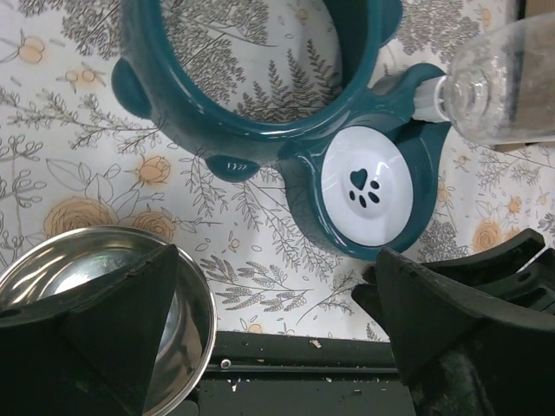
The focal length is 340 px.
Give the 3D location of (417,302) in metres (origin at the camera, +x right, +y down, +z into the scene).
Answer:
(0.043, 0.028, 0.104)

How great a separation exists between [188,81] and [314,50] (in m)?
0.128

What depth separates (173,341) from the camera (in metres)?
0.221

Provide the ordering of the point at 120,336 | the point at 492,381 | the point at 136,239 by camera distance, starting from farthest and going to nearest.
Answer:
the point at 136,239 > the point at 120,336 > the point at 492,381

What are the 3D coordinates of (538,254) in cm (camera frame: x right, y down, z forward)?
(16.9, 2.8, 21.8)

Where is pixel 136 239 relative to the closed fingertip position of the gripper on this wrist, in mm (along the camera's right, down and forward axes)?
(-79, -3, 43)

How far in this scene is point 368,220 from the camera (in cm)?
25.0

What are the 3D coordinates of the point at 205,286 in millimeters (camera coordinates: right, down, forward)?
(-44, 45, 203)

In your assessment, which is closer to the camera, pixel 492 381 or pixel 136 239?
pixel 492 381

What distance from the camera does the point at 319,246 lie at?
26.0cm

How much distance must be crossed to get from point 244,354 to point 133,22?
0.221 metres

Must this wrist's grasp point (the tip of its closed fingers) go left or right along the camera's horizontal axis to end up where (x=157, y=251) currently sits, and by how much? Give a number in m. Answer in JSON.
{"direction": "left", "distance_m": 0.046}

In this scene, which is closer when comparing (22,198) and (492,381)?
(492,381)

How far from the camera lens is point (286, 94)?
0.823ft

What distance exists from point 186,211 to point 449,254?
246mm

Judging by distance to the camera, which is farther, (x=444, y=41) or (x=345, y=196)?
(x=444, y=41)

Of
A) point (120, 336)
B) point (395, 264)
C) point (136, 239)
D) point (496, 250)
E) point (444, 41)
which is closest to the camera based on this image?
point (120, 336)

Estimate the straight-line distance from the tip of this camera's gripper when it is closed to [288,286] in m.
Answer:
0.116

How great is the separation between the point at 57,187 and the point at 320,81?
195 millimetres

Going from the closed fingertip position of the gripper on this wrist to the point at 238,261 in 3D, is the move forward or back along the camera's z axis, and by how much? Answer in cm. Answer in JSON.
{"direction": "forward", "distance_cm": 9.3}

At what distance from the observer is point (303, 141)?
201 millimetres

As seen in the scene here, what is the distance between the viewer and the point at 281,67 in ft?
0.815

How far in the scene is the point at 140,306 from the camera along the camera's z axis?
0.110m

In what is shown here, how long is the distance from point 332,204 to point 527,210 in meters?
0.264

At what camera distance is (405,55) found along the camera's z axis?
29.1cm

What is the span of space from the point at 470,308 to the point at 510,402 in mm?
21

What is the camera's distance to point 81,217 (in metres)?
0.204
